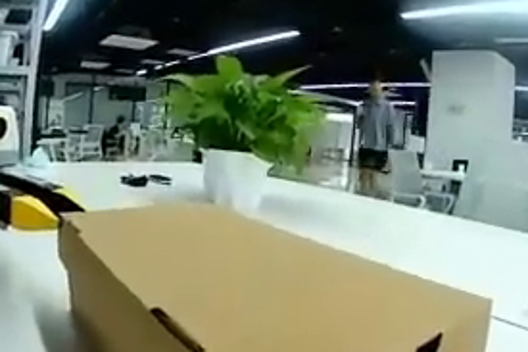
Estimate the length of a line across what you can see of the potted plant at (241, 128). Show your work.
Real span ≈ 26.4 cm
Opposite edges: (198, 149), (307, 97)
Span in the image = √((307 − 198)² + (149 − 97)²) = 121 px
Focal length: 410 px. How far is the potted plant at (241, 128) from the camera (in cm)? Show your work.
Distance = focal length × real span / span in the image = 410 × 26.4 / 121 = 89.5 cm
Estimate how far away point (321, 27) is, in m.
4.786
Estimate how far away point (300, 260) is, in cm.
24.0
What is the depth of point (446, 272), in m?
0.546
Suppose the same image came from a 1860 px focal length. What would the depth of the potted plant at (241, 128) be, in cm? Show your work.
Distance = focal length × real span / span in the image = 1860 × 26.4 / 121 = 405.8 cm
